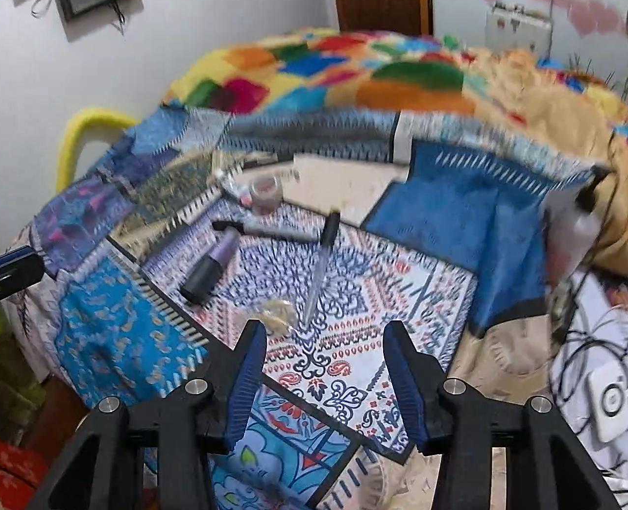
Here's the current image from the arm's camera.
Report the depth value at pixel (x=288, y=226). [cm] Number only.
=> 32.7
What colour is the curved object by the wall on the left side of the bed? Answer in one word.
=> Yellow
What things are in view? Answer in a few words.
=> Patchwork cover, marker-like items, roll of tape, small clear item, colourful fabric, cables, gripper jaws
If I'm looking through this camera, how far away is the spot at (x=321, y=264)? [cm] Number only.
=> 28.7
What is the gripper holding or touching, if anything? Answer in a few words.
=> Nothing; its jaws are empty
